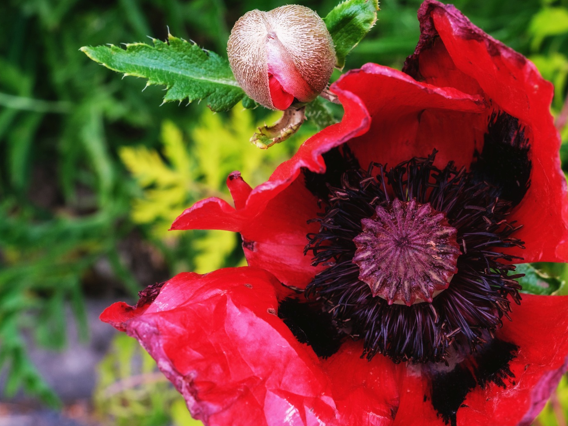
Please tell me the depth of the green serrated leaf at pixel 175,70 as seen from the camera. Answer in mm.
It's 198 millimetres away.
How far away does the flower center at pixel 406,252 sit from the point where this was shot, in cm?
20.3 centimetres from the camera.
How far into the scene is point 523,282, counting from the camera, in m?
Around 0.204 metres.
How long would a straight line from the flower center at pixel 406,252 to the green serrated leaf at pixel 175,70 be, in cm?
It's about 6.9 centimetres.
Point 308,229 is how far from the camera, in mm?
Roughly 216 millimetres from the viewpoint.
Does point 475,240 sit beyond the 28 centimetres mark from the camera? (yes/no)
no
